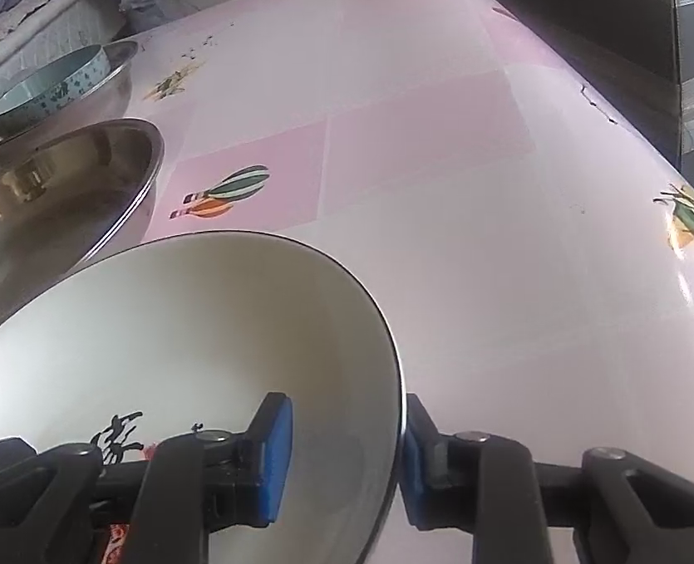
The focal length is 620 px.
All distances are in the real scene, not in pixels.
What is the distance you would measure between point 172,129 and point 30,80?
0.189m

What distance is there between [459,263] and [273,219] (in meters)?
0.100

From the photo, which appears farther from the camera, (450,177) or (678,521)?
(450,177)

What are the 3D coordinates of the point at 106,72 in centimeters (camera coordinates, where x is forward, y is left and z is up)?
(45.1, 19.2, 16.7)

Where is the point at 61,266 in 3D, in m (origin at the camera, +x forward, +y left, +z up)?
(0.319, 0.158, 0.008)

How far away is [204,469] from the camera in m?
0.087

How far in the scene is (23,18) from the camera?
1.216 meters

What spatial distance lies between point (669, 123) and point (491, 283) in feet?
2.247

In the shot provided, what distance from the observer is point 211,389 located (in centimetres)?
18.7

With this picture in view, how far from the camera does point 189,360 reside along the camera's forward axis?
19.4 cm

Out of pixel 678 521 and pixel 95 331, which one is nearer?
pixel 678 521

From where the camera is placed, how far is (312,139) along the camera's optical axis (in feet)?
1.098

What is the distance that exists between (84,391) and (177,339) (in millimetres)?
40

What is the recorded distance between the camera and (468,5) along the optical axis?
16.69 inches

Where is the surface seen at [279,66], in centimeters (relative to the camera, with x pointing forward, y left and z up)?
(44.1, 5.0, 16.1)

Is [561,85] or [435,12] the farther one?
[435,12]

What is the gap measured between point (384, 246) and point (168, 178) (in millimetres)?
172

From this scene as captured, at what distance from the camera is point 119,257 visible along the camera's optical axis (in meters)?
0.208

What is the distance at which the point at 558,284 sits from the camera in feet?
0.668

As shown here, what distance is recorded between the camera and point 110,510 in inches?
3.29

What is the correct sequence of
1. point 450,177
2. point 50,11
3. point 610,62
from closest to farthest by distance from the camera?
point 450,177 → point 610,62 → point 50,11

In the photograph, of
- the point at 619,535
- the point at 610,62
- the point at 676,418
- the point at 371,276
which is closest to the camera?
the point at 619,535

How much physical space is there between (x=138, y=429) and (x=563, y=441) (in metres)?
0.130
